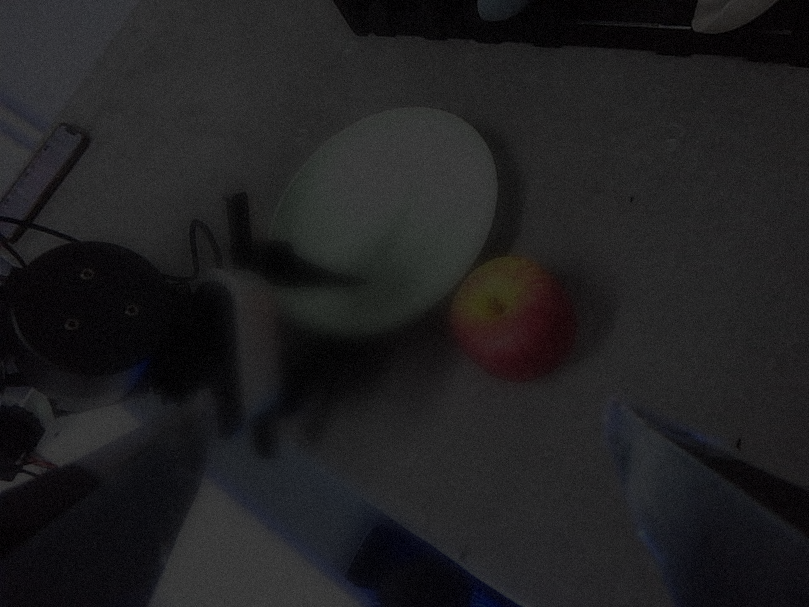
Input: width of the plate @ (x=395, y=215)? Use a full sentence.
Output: From the image, the width of the plate @ (x=395, y=215) is estimated at 20 centimeters.
